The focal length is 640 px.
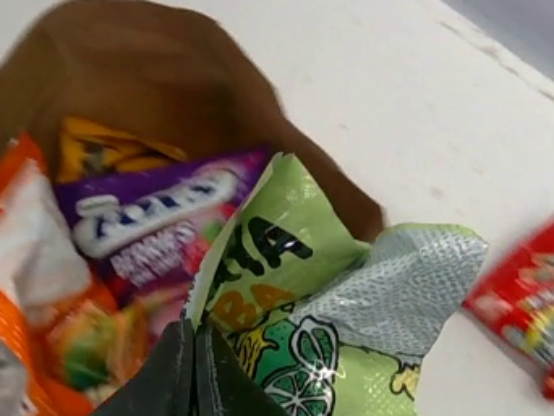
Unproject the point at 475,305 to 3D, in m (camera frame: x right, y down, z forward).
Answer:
(0.155, 0.077, 0.517)

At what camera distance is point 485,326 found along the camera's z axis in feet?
1.73

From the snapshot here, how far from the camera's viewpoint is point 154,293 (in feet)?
1.02

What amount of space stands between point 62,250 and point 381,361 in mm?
189

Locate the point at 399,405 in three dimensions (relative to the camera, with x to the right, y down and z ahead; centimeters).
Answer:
(2.8, 4.6, 15.0)

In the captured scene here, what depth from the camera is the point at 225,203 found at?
12.50 inches

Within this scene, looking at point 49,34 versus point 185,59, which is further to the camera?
point 185,59

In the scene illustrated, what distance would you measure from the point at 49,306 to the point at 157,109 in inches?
5.77

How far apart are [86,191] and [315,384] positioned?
0.24m

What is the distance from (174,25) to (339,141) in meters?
0.27

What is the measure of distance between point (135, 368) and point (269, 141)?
0.446 ft

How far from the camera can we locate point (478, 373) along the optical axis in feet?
1.69

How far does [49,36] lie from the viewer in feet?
1.02

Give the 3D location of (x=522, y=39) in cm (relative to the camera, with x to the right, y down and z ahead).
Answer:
(22.3, -15.4, 62.8)

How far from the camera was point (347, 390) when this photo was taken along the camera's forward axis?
0.15 metres

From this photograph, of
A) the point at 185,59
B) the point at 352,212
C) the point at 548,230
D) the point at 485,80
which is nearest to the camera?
the point at 352,212

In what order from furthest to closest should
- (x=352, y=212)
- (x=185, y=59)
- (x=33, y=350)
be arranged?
(x=185, y=59) > (x=352, y=212) > (x=33, y=350)

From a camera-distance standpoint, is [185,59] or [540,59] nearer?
[185,59]

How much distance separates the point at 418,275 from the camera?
0.15 metres

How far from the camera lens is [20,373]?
10.33 inches

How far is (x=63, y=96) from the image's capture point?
34.5 cm

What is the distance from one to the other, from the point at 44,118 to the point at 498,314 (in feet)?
1.19

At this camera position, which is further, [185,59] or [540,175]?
[540,175]
